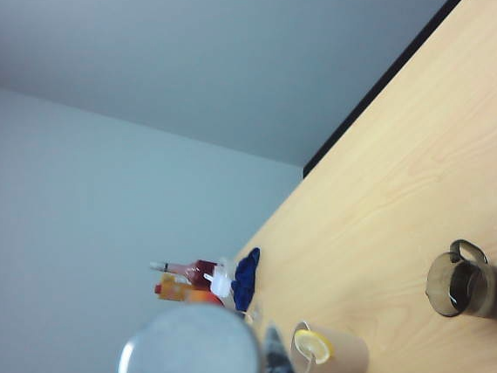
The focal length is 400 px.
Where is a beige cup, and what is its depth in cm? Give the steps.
Location: (347, 362)
Endpoints: (290, 349), (367, 350)
Apparent size = √((367 - 290)² + (350 - 349)²) = 77 px
Physical size ≈ 10.9 cm
Distance from the camera = focal length · physical size / apparent size = 400 · 10.9 / 77 = 56.6 cm
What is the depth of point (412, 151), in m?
0.57
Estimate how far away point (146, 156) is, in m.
2.67
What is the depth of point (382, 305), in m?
0.56
